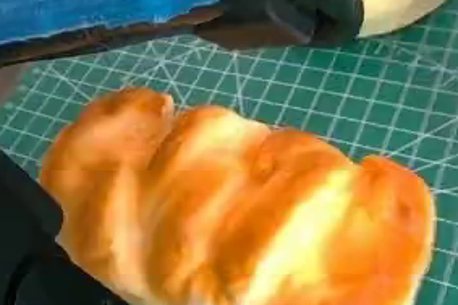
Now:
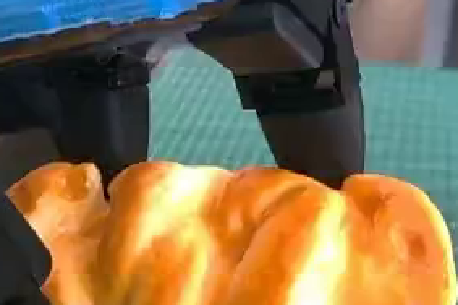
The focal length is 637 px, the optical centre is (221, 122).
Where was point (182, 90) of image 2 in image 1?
out of view
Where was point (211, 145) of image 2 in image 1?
out of view
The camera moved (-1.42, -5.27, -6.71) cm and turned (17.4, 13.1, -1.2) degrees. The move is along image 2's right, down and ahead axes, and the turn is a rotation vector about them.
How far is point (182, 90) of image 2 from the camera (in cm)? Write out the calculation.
In image 1: out of view, so can't triangulate
Estimated depth ≈ 49.1 cm
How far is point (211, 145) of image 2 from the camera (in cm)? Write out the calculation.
In image 1: out of view, so can't triangulate
Estimated depth ≈ 42.9 cm
